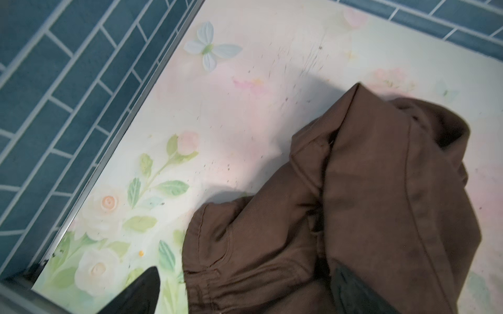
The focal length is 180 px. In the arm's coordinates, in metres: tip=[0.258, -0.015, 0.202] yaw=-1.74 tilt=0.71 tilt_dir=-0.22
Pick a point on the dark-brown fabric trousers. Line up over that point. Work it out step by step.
Dark-brown fabric trousers: at (367, 217)
Going straight down, the gripper lands at: (239, 233)
Error right in the image ≈ 0.161 m
Error up in the image ≈ 0.020 m
Image right, in the arm's axes = (cos(yaw), sin(yaw)) = (cos(-1.74), sin(-1.74)) = (-0.168, -0.986)
Image up, in the arm's axes = (-sin(yaw), cos(yaw)) = (0.986, -0.168)
Move = error right * image right + error up * image up = 0.161 * (-0.168, -0.986) + 0.020 * (0.986, -0.168) = (-0.007, -0.162) m
Target = tip + move = (0.258, -0.015) + (-0.007, -0.162) = (0.251, -0.177) m
Length of the move = sqrt((-0.007)^2 + (-0.162)^2) = 0.162 m
Lined up already (within 0.02 m)? 0.162 >= 0.02, so no
